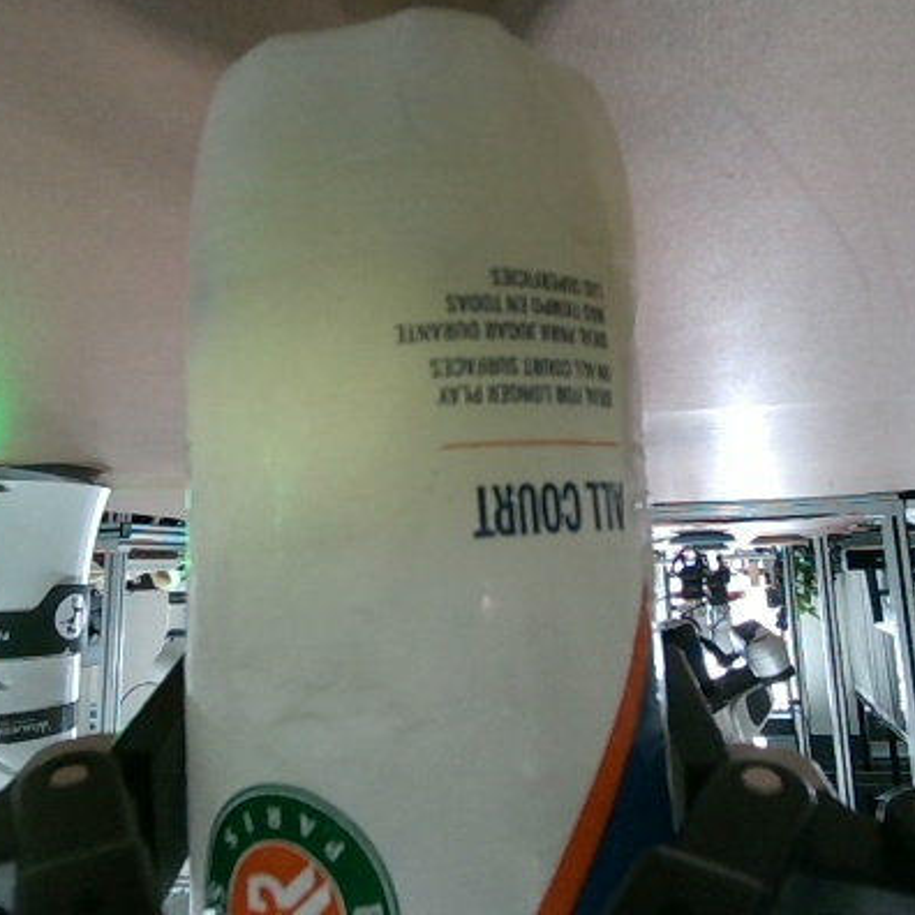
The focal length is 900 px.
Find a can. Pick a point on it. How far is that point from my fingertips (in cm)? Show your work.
Where the fingertips would meet: at (436, 709), depth ≈ 16.4 cm
Can: at (417, 477), depth ≈ 10.8 cm
Forward = object depth − fingertip depth = 10.8 − 16.4 = -5.6 cm
Right of the fingertips ≈ 0.1 cm
Down from the fingertips ≈ -4.9 cm
Straight-line distance = √(forward² + right² + down²) = √((-5.6)² + 0.1² + (-4.9)²) = 7.4 cm
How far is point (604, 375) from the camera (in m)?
0.123
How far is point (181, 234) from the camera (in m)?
0.254
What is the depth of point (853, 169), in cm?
22.5
